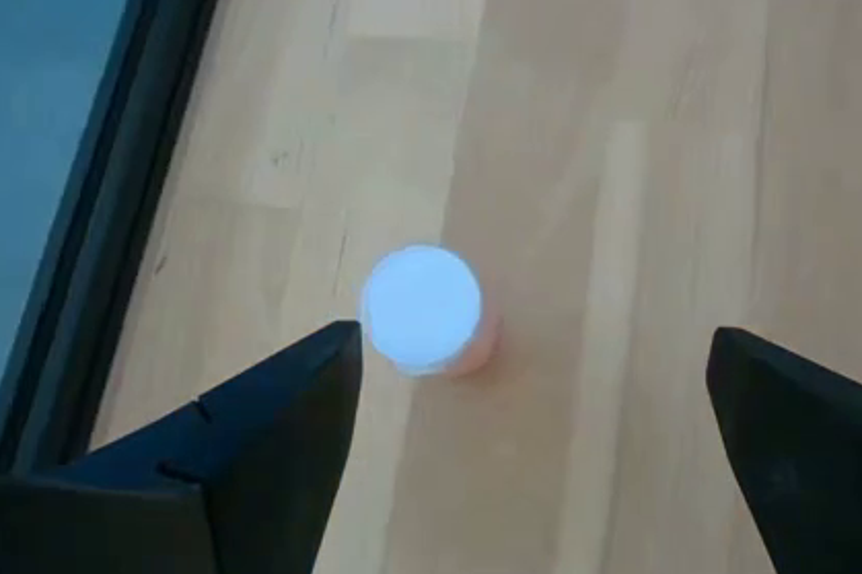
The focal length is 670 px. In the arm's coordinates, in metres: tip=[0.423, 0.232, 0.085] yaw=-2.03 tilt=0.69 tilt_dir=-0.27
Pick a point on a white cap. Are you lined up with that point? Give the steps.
White cap: pixel (424, 311)
Spot straight below the gripper: (559, 403)
Gap right in the image ≈ -0.025 m
Gap up in the image ≈ 0.014 m
Image right, in the arm's axes = (cos(yaw), sin(yaw)) = (cos(-2.03), sin(-2.03)) = (-0.443, -0.896)
Image up, in the arm's axes = (-sin(yaw), cos(yaw)) = (0.896, -0.443)
Move = gap right × image right + gap up × image up = -0.025 × (-0.443, -0.896) + 0.014 × (0.896, -0.443) = (0.024, 0.016) m
New position = tip + move = (0.423, 0.232) + (0.024, 0.016) = (0.447, 0.248) m
Distance to move = √(0.024² + 0.016²) = 0.029 m
Lined up (within 0.02 m)? 0.029 ≥ 0.02, so no
